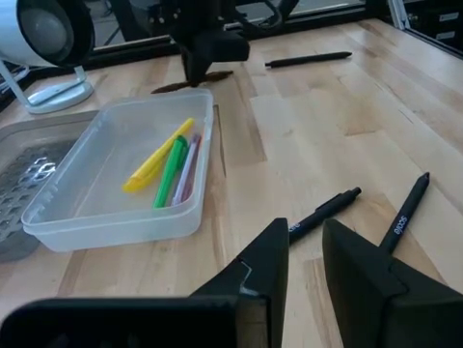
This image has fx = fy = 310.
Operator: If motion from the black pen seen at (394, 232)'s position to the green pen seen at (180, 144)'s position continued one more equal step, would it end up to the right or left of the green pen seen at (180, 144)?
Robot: left
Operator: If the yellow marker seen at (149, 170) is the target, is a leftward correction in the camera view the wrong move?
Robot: no
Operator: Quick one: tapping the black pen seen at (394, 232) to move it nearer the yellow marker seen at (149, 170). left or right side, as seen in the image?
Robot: right
